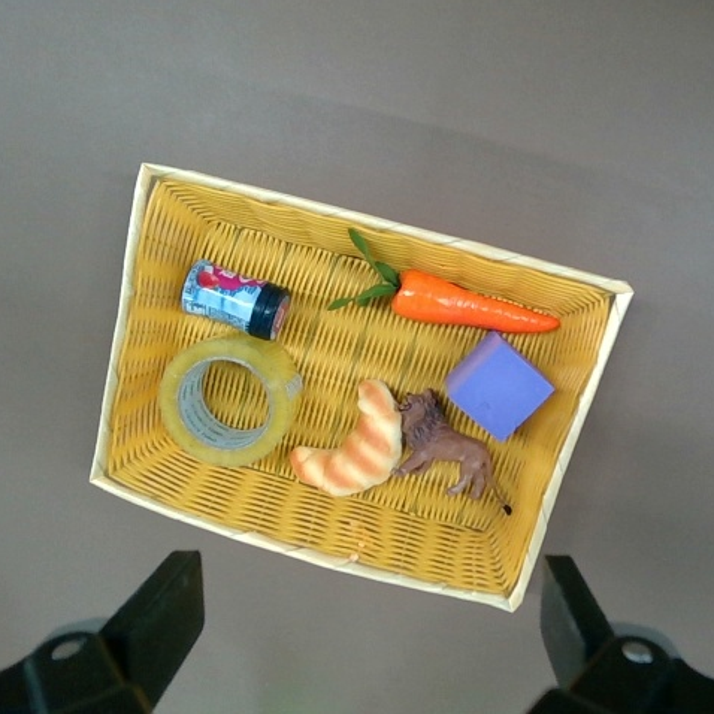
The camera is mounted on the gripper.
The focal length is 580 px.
Q1. fingertips—the yellow basket at pixel x=127, y=317 distance?
A1. 38.9 cm

